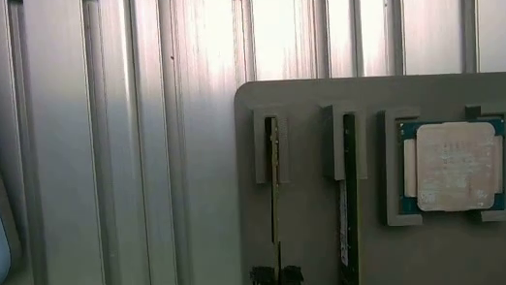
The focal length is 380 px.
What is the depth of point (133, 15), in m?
0.201
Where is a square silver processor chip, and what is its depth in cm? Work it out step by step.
Location: (458, 153)
Edge pixels: (458, 122), (458, 210)
Size in pixels = 210 - 122 = 88 px
True size: about 4.4 cm
Depth = focal length * true size / size in pixels = 380 * 4.4 / 88 = 19.0 cm
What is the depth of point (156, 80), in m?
0.202
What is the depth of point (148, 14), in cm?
20.1
